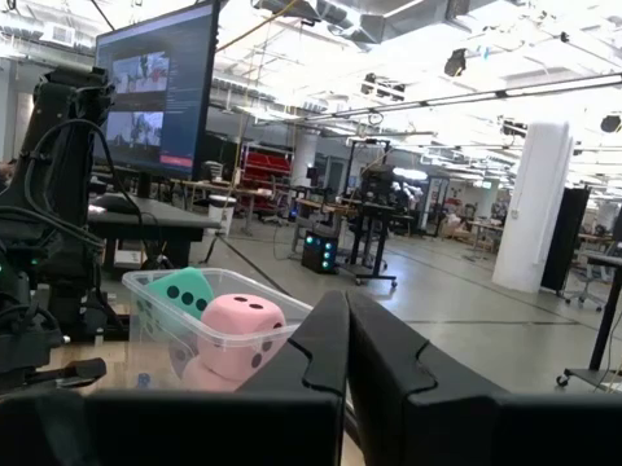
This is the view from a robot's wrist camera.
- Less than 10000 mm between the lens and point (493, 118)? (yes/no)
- yes
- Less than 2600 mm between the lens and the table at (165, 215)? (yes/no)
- yes
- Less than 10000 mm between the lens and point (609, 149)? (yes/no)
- yes
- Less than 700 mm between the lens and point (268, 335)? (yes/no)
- yes
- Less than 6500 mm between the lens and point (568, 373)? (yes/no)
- yes
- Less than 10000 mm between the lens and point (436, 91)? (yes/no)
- yes
